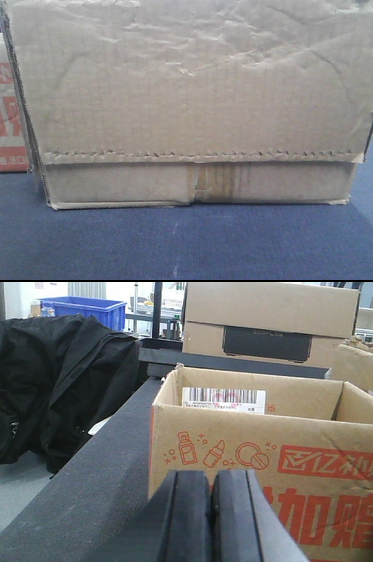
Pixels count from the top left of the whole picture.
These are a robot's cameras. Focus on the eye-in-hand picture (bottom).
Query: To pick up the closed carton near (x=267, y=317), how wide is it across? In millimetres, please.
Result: 209 millimetres
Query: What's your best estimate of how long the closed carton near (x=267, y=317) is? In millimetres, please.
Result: 459 millimetres
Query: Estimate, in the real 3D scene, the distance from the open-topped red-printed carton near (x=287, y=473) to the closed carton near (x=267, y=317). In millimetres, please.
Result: 709 millimetres
